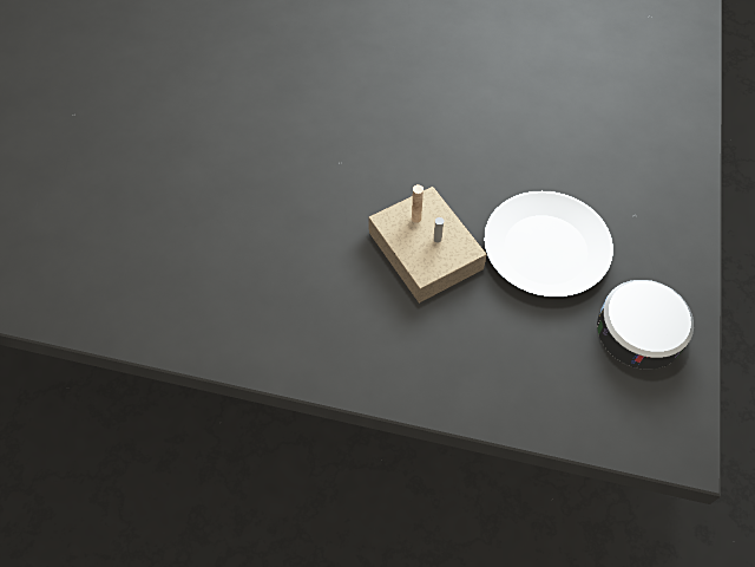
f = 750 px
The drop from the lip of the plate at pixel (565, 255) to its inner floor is 1.4 centimetres.
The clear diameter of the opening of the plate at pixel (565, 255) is 12.9 centimetres.
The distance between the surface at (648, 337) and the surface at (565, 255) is 13.0 centimetres.
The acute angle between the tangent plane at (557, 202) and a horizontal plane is 35°.
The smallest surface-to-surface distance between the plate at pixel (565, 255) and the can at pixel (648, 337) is 1.9 centimetres.
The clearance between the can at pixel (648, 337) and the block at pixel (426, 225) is 12.4 centimetres.
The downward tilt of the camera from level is 59°.
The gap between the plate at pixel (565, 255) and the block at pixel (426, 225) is 0.5 centimetres.
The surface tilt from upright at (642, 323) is 90°.
